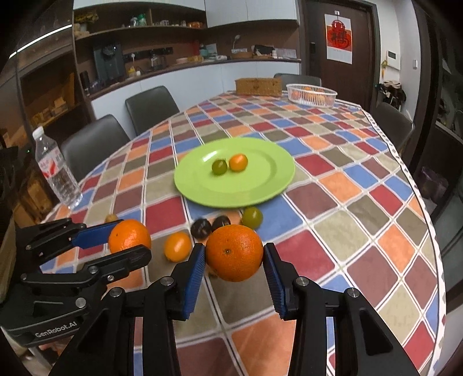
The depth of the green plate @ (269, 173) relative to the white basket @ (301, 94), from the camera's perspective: closer.
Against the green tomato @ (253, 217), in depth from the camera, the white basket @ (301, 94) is farther.
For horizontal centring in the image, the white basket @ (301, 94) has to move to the left.
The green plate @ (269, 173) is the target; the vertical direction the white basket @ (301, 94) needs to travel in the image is down.
